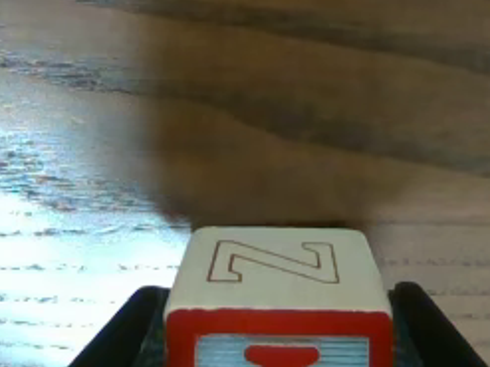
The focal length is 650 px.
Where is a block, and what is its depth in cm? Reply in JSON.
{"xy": [276, 312], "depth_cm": 7.9}
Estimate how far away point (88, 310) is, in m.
0.114
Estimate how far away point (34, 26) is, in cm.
10.0
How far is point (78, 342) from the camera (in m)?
0.115
